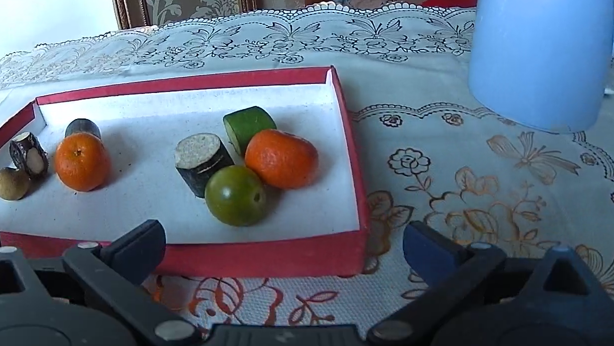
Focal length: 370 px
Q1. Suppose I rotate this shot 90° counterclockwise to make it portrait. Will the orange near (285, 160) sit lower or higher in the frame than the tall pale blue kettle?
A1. lower

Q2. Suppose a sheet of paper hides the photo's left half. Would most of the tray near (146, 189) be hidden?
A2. yes

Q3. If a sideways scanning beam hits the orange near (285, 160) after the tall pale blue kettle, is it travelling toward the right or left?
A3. left

